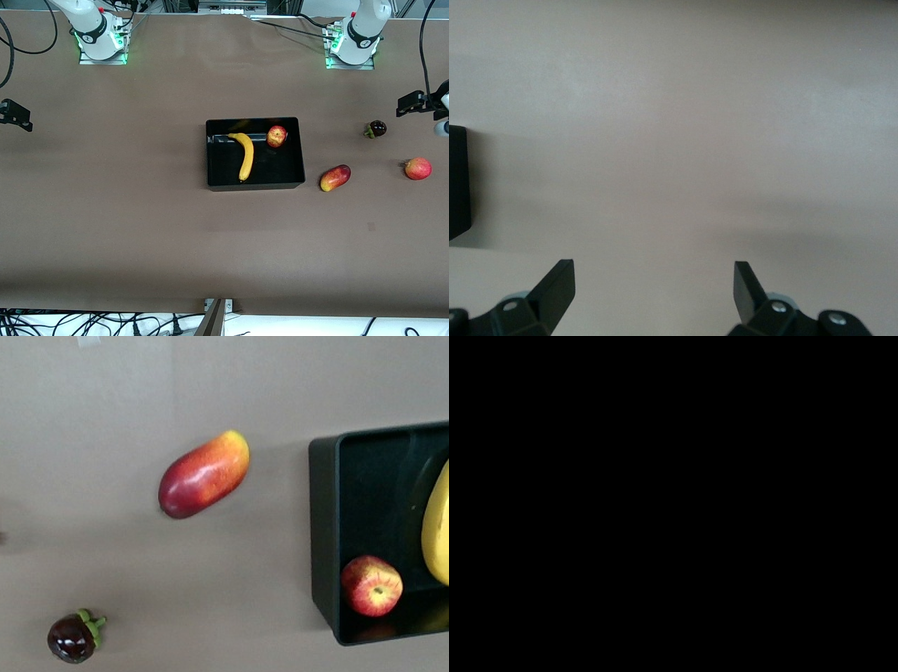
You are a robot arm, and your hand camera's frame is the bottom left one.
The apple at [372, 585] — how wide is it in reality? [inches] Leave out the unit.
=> 2.9
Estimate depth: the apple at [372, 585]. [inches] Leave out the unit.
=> 20.2
